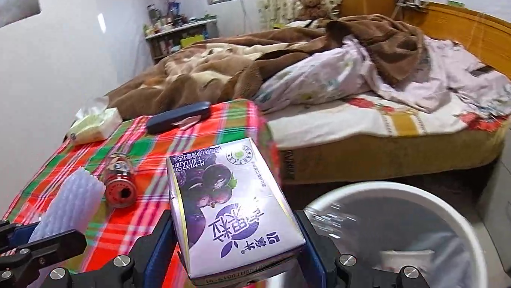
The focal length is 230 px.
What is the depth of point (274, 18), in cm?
216.9
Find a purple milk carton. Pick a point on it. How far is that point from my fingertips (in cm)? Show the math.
Where the fingertips would meet: at (233, 222), depth ≈ 12.9 cm
Purple milk carton: at (233, 206), depth ≈ 10.0 cm
Forward = object depth − fingertip depth = 10.0 − 12.9 = -2.9 cm
Right of the fingertips ≈ 0.0 cm
Down from the fingertips ≈ -1.6 cm
Distance = √(forward² + right² + down²) = √((-2.9)² + 0.0² + (-1.6)²) = 3.3 cm
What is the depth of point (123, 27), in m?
1.760
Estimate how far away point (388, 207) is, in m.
0.229
